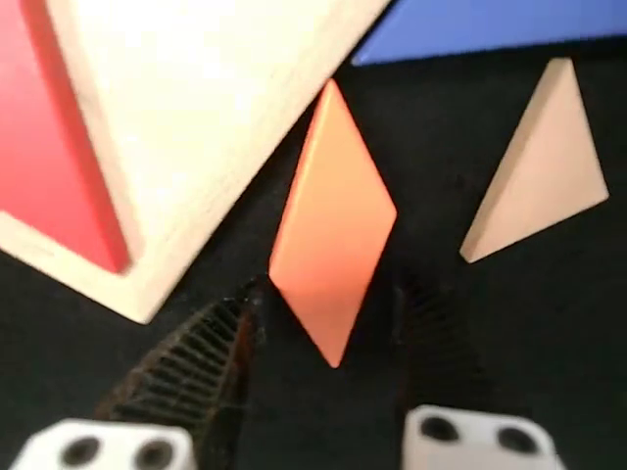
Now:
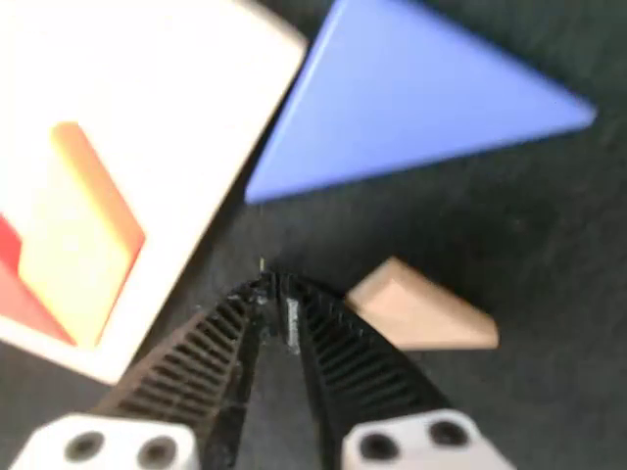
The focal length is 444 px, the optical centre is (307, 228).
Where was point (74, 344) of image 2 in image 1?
[87, 259]
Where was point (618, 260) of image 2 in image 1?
out of view
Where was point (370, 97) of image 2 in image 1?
out of view
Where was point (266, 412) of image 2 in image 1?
[280, 385]
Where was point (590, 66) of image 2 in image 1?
out of view
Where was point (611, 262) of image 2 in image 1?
out of view
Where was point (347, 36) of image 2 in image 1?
out of view
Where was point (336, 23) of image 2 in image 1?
out of view
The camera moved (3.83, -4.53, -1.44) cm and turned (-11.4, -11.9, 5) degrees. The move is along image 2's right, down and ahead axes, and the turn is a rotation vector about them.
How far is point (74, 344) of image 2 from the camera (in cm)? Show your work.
Same point in image 1: (87, 259)
Lens distortion: small
With the camera's turn undone = (87, 259) rotated by (11.4, 11.9, -5) degrees = (192, 185)
Shift in y = 185 − 344 = -159 px
Pixels from centre = 185 − 228 = -43 px
Depth = (focal length × move down − pixels from centre × move ahead) / shift = (444 × (-4.53) − (-43) × (-1.44)) / (-159) = (-2011.32 − 61.92) / (-159) = -2073.24 / (-159) = 13.0 cm
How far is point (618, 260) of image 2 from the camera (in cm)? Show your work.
Same point in image 1: out of view, so can't triangulate
Depth by eye ≈ 10.5 cm
